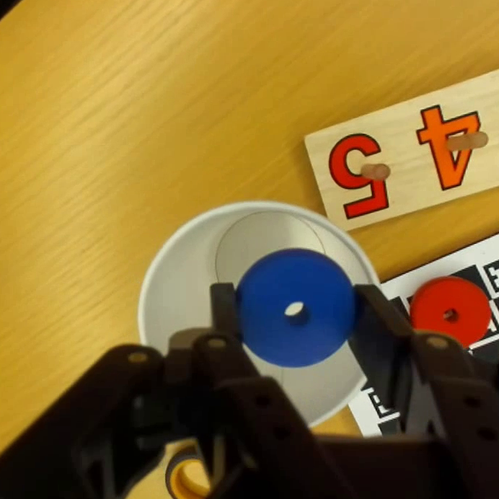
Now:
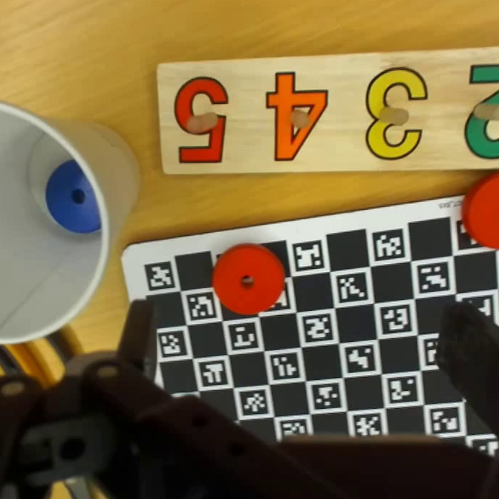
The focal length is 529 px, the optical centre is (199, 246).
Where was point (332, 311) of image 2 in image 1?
out of view
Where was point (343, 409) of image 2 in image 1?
out of view
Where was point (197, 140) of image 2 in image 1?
[359, 194]
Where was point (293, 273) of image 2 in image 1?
[493, 295]
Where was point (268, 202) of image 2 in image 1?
[443, 233]
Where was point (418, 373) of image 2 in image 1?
out of view
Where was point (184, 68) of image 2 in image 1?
[329, 132]
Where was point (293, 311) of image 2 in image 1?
out of view
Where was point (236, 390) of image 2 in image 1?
hidden
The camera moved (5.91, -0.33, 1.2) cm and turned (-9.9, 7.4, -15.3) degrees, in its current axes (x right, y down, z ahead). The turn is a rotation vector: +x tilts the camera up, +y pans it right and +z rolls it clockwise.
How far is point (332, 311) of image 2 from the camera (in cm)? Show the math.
In image 1: out of view, so can't triangulate
Depth ≈ 27.9 cm
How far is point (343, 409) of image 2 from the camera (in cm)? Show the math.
In image 1: out of view, so can't triangulate
Depth ≈ 29.1 cm
